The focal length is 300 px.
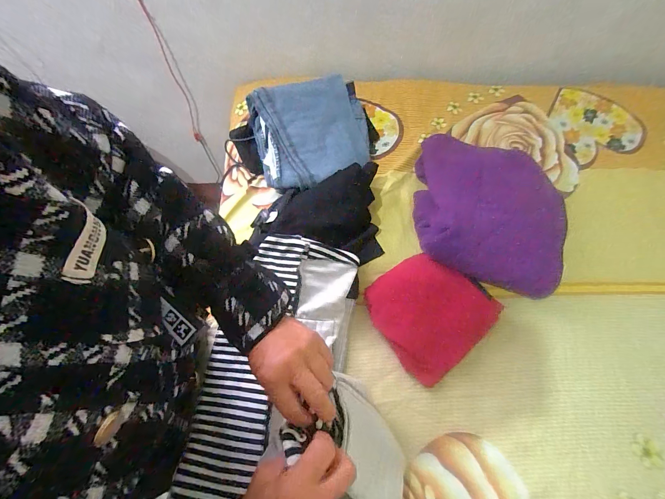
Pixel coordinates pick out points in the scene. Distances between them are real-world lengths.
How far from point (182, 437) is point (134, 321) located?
0.34 metres

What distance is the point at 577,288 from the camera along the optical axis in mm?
575

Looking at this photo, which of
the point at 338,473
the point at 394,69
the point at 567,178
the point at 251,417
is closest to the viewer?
the point at 338,473

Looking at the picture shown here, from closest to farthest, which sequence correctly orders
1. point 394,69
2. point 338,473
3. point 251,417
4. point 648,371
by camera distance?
point 338,473, point 251,417, point 648,371, point 394,69

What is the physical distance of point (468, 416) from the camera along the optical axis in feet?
1.60

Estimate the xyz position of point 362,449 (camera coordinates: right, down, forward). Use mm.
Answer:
(35, 232, 350)

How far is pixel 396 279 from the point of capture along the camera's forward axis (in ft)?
1.84

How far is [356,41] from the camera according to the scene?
726 mm

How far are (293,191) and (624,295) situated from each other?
26.18 inches

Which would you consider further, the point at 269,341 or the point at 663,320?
the point at 663,320

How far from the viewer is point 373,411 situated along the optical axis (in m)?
0.39

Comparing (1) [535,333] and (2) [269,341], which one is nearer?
(2) [269,341]

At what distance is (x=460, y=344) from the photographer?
1.617ft

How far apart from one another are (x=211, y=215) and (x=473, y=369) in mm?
487

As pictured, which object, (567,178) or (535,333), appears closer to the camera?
(535,333)

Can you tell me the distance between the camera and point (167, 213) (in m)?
0.28

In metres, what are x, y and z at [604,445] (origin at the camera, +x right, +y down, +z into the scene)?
(0.419, 0.302, 0.466)

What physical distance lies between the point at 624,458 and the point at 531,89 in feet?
2.61

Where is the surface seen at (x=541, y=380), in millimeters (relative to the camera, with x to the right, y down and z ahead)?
(355, 222, 514)

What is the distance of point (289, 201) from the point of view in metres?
0.60

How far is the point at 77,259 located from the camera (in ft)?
0.57

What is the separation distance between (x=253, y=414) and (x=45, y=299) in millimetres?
375

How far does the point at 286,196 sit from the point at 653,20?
1019 millimetres
